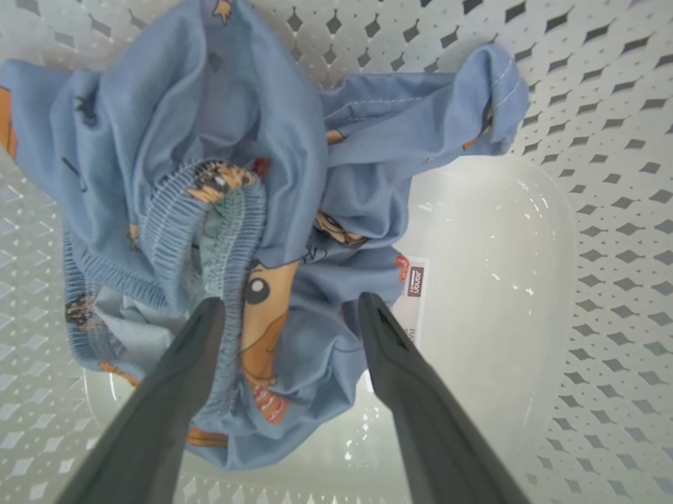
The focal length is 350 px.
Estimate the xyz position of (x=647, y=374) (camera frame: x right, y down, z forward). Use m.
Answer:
(0.117, 0.046, 0.137)

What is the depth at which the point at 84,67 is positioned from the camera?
88 millimetres

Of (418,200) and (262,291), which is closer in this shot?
(262,291)

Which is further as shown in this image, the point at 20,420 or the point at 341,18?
the point at 20,420

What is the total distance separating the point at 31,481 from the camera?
0.375 feet

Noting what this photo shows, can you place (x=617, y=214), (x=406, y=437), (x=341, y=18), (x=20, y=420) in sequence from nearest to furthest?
(x=406, y=437) → (x=341, y=18) → (x=20, y=420) → (x=617, y=214)

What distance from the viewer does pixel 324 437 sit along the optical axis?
0.535 ft

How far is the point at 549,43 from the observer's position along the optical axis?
0.331 feet

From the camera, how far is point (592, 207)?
0.154 m

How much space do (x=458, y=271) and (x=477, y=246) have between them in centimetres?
1.5

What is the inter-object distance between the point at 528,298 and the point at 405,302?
5.8 centimetres

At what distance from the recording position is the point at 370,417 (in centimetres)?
16.7

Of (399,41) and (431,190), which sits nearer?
(399,41)

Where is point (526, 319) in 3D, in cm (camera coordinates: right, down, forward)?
(8.9, 3.2, 17.2)

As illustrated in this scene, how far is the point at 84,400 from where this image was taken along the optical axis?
0.470 feet

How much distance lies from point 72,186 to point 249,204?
0.048 m

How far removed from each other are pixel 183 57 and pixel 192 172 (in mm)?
29

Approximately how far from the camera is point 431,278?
0.166 metres

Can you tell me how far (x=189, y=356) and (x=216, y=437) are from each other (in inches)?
2.72

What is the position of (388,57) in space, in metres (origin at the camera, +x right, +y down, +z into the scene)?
(0.016, -0.059, 0.105)

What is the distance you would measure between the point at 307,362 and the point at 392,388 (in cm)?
4.3

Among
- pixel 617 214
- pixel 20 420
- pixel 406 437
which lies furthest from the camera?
pixel 617 214

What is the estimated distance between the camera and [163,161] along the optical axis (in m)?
0.087
